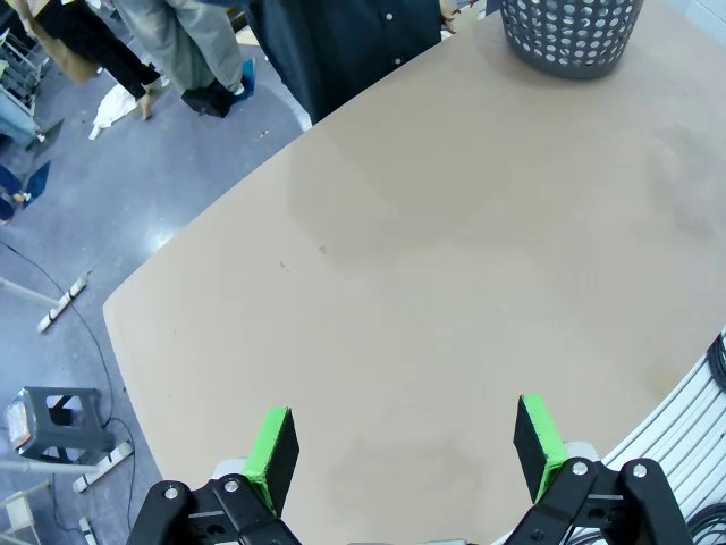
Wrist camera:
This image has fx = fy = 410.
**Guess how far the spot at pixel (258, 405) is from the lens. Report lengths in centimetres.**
47.8 centimetres.

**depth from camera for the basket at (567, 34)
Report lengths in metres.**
0.407 metres.

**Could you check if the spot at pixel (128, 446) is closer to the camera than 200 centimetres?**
Yes.

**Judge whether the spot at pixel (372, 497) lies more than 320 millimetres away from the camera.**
Yes.

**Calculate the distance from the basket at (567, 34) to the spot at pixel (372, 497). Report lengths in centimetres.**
60.3 centimetres.

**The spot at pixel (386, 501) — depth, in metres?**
0.404 metres.

